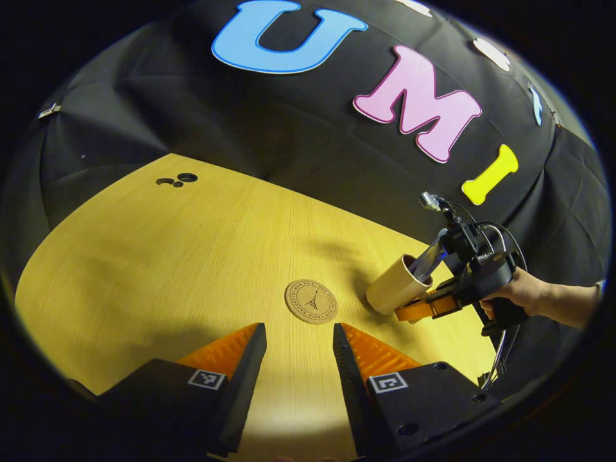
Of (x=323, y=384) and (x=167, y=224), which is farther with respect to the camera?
(x=167, y=224)

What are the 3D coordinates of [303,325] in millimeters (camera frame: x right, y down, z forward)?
(-6, 143, 249)

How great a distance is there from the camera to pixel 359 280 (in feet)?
1.287

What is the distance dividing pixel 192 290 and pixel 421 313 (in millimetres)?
332

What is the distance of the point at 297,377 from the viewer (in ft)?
0.579

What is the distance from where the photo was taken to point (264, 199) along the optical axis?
51.4 centimetres

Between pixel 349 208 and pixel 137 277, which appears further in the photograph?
pixel 349 208

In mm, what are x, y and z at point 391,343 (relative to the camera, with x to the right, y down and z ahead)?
(138, 209, 271)

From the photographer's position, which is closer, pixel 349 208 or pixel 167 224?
pixel 167 224

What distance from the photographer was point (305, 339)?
0.752 ft

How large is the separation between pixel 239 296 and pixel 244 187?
36.9 centimetres

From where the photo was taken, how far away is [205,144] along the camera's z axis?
49.6 cm

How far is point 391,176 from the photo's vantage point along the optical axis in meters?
0.584

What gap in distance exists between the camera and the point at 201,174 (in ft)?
1.573

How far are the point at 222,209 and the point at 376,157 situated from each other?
0.442 meters

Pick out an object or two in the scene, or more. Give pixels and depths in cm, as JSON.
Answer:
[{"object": "pale wooden worktop", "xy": [171, 257], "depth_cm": 24.1}, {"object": "tan cup", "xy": [398, 284], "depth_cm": 29.5}, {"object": "toothpaste", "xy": [429, 258], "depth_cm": 28.7}, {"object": "round cork coaster", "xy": [311, 301], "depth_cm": 28.7}]

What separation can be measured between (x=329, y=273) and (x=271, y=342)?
0.194 meters

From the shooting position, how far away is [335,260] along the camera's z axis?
0.416 metres
